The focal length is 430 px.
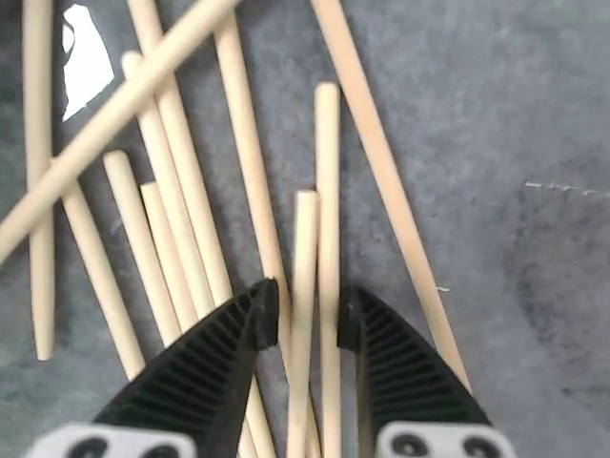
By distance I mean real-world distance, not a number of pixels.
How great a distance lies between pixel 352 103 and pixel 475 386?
0.095m

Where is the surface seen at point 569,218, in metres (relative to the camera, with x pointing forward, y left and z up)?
(0.115, -0.068, 0.003)

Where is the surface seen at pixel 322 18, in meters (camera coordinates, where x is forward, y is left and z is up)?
(0.097, -0.002, 0.047)

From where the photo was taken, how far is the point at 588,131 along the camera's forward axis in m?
0.107

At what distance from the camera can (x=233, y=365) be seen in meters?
0.095

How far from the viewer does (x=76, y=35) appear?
104 mm

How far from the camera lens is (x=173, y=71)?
0.351 feet

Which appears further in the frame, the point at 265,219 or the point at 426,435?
the point at 265,219

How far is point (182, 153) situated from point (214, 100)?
0.016 m

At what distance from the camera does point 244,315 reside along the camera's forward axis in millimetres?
109

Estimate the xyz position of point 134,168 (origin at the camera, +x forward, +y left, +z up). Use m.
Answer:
(0.119, 0.050, 0.017)

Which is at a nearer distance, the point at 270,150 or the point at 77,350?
the point at 270,150

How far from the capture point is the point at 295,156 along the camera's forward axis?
0.375 ft

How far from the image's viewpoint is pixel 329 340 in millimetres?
134

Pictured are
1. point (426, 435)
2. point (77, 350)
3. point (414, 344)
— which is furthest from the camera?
point (77, 350)

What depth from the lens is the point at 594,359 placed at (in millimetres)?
132

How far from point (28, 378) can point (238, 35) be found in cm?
12.6

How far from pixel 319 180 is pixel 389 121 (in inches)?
0.94

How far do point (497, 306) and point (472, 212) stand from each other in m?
0.031

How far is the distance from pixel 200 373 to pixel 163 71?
2.78 inches

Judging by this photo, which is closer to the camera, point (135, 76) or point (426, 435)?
point (426, 435)

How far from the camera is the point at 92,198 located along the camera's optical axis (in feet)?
0.396

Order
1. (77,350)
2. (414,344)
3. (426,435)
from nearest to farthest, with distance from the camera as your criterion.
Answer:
(426,435)
(414,344)
(77,350)
